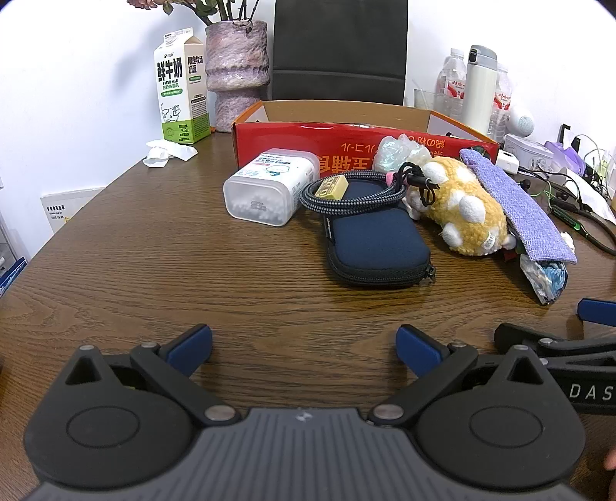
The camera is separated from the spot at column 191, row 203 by 11.2 inches.
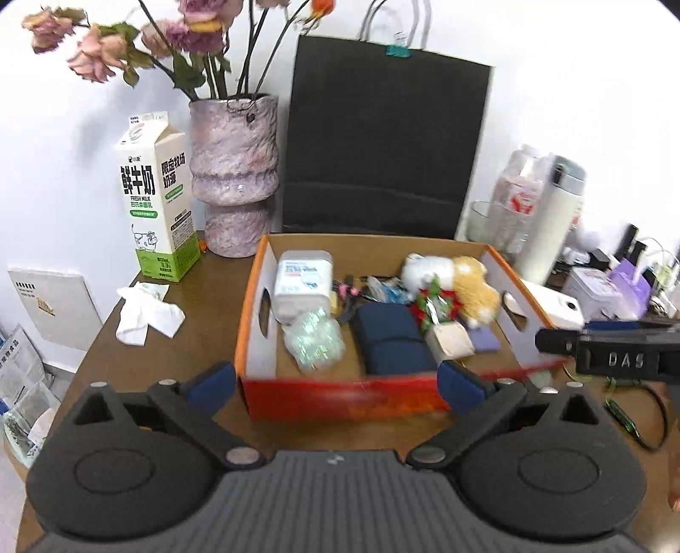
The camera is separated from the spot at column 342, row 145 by 14.7 inches.
